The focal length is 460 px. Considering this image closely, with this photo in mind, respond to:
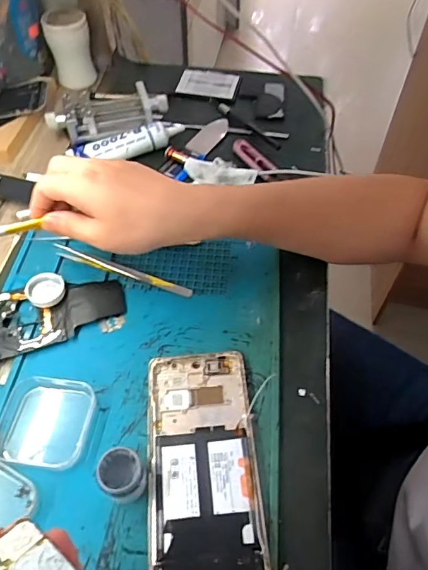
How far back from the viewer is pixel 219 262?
0.436 m

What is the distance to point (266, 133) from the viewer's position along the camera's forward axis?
546 mm

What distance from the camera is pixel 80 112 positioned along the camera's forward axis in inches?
20.44

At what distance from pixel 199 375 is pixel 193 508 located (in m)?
0.097

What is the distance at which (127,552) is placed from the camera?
0.969 feet

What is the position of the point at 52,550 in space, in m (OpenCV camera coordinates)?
(-0.069, 0.114, 0.199)

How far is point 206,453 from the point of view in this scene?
0.322 metres

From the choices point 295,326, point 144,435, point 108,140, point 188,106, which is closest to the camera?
point 144,435

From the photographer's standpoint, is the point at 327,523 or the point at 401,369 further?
the point at 401,369

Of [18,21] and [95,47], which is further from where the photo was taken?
[95,47]

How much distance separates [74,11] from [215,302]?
436 millimetres

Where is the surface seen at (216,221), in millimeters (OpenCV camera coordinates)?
(2, -48, 345)

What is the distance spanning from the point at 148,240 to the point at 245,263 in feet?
0.393

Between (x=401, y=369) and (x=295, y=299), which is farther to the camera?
(x=401, y=369)

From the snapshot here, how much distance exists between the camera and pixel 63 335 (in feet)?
1.261

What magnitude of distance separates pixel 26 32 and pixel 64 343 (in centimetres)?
40.7

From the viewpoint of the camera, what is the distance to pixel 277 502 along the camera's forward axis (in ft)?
1.018

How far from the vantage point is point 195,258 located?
43.6 centimetres

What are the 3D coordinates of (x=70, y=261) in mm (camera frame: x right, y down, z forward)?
(-134, -22, 431)

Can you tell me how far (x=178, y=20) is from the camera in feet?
3.898

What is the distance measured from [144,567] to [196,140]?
0.444 metres

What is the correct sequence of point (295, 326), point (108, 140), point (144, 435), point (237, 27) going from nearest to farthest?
point (144, 435) → point (295, 326) → point (108, 140) → point (237, 27)

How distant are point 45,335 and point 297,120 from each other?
394mm
